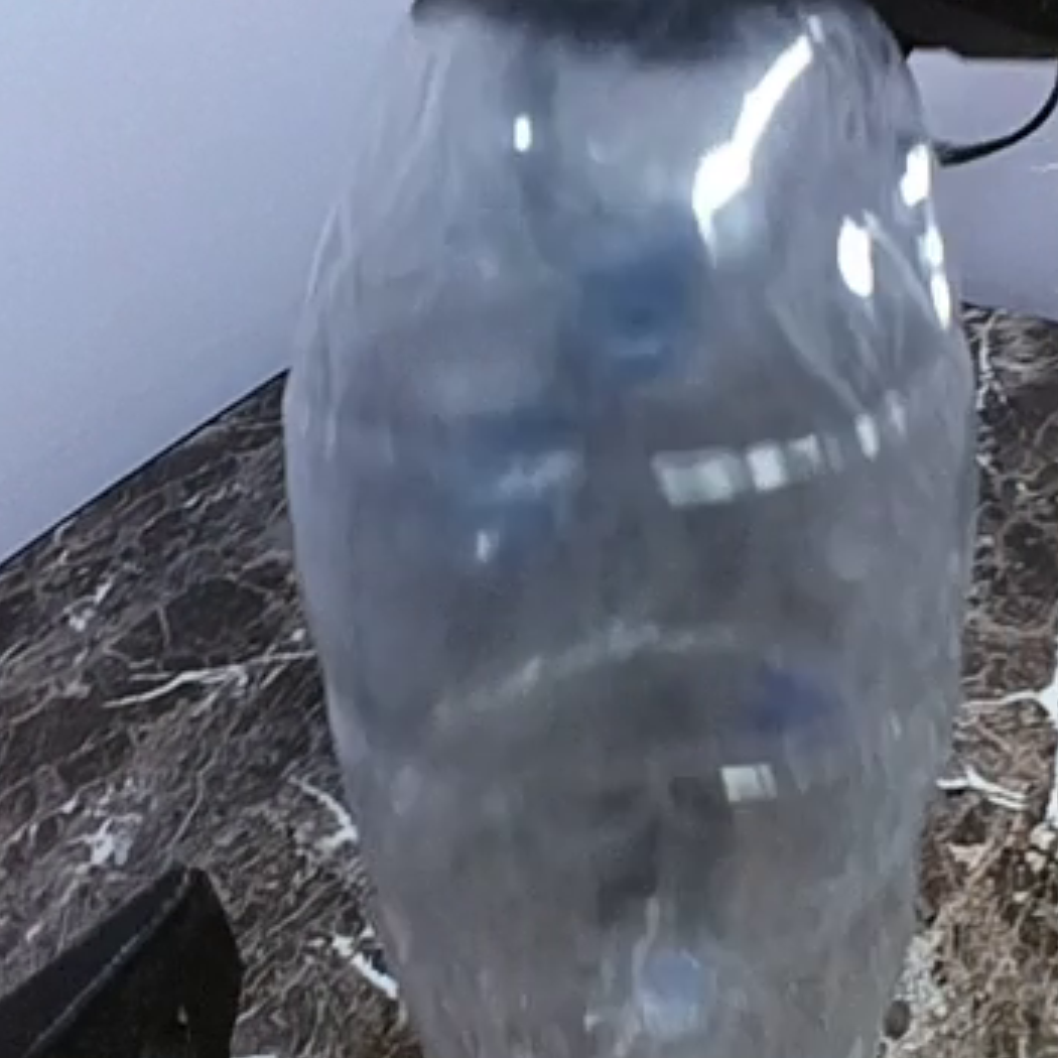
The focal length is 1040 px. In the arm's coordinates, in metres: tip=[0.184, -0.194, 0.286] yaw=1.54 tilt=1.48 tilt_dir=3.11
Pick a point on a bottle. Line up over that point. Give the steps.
Bottle: pixel (624, 240)
Where the gripper would land: (667, 931)
Error right in the picture ≈ -0.001 m
Error up in the picture ≈ 0.006 m
Picture right, in the arm's axes = (cos(yaw), sin(yaw)) = (cos(1.54), sin(1.54)) = (0.031, 1.000)
Picture up, in the arm's axes = (-sin(yaw), cos(yaw)) = (-1.000, 0.031)
Move = error right × picture right + error up × picture up = -0.001 × (0.031, 1.000) + 0.006 × (-1.000, 0.031) = (-0.006, -0.001) m
Target = tip + move = (0.184, -0.194) + (-0.006, -0.001) = (0.178, -0.195) m
Distance to move = √((-0.006)² + (-0.001)²) = 0.006 m
Lined up before the move (within 0.02 m)? 0.006 < 0.02, so yes
